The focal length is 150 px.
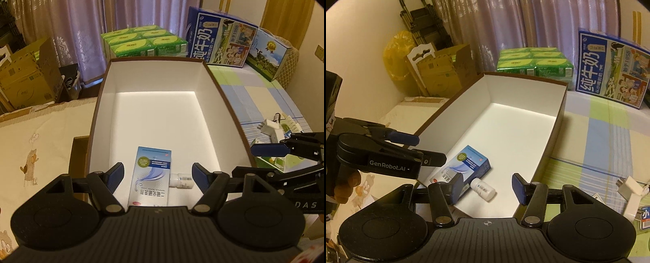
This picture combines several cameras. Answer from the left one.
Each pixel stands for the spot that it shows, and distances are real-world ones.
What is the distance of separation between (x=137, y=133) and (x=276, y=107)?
530mm

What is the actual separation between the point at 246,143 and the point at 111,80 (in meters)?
0.326

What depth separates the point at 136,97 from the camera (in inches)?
16.44

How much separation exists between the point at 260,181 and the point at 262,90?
0.597 metres

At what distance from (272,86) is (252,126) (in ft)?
1.119

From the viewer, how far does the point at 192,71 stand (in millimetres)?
386

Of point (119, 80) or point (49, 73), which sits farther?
point (49, 73)

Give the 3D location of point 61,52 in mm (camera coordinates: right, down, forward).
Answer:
(-1008, -781, 1183)

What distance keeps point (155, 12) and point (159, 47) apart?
3.357 ft

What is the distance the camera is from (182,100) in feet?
1.384

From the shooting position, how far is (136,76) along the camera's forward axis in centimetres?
38.7

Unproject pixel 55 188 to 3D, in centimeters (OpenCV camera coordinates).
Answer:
(-6.4, 3.8, 7.2)

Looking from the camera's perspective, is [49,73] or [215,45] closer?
[215,45]

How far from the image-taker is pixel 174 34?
0.507m

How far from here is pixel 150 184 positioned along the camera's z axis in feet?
0.794

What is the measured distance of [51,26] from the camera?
0.907 m

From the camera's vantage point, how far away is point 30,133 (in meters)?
0.634

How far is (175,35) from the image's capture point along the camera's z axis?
504 millimetres

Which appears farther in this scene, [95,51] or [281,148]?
[95,51]

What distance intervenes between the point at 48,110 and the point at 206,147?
88.3 cm

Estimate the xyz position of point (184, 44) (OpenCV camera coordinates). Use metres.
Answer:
(0.093, -0.294, 0.471)

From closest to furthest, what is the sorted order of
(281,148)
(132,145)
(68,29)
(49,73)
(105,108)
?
(281,148) → (105,108) → (132,145) → (49,73) → (68,29)

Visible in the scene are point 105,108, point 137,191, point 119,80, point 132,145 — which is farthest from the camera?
point 119,80
